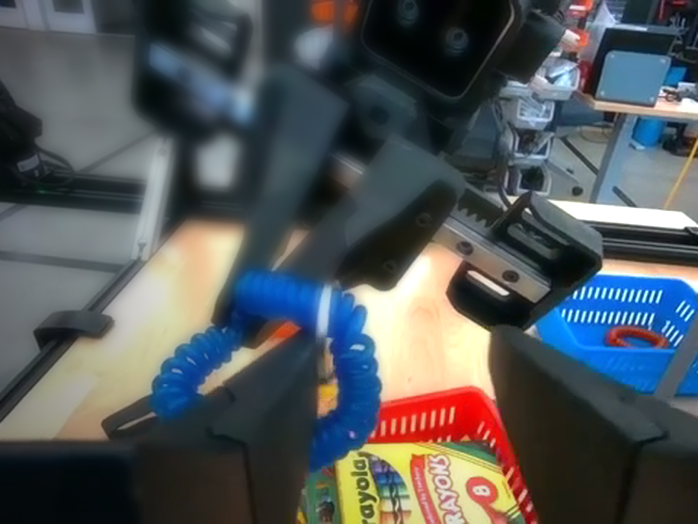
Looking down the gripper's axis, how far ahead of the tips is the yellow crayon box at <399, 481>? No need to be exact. 10 centimeters more.
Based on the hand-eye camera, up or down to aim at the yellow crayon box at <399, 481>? Down, in the camera frame.
